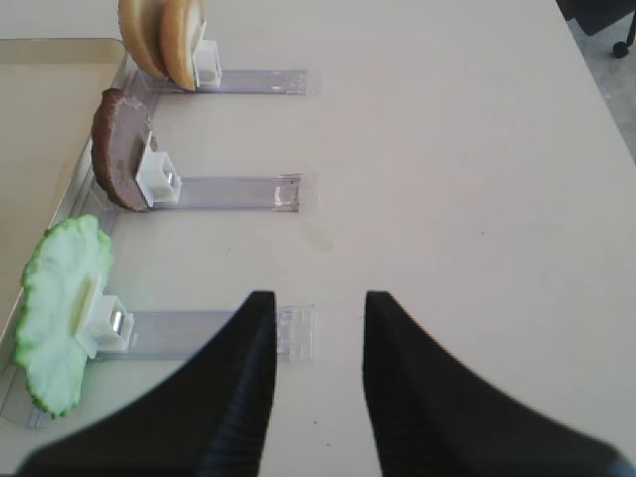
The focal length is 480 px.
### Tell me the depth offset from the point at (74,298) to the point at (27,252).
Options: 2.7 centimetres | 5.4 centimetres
5.4 centimetres

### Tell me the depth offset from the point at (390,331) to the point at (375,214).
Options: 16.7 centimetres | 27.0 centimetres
27.0 centimetres

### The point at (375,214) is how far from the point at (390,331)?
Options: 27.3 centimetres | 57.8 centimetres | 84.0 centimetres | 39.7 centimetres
27.3 centimetres

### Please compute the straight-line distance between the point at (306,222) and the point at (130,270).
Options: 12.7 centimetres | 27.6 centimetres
12.7 centimetres

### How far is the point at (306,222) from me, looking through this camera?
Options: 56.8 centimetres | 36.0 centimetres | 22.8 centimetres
36.0 centimetres

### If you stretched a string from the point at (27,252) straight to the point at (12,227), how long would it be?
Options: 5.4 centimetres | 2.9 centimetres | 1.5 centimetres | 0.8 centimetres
2.9 centimetres

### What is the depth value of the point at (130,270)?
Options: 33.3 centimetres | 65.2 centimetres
33.3 centimetres

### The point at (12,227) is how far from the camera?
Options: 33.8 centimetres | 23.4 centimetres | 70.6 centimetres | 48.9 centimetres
33.8 centimetres

